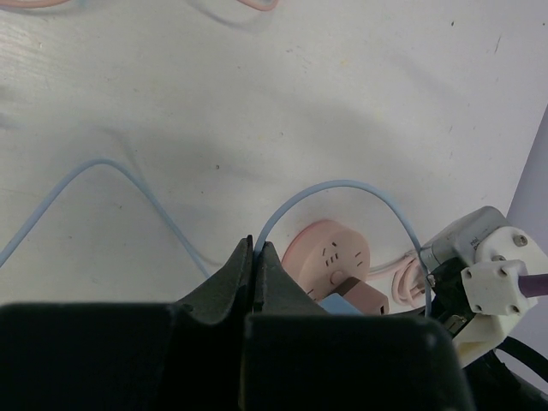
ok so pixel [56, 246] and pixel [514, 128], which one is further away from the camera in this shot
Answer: pixel [514, 128]
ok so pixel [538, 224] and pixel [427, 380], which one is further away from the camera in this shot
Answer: pixel [538, 224]
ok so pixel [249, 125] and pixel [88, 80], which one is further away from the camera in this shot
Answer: pixel [249, 125]
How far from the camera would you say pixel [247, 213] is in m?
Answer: 0.288 m
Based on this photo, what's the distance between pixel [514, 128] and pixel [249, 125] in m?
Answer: 0.500 m
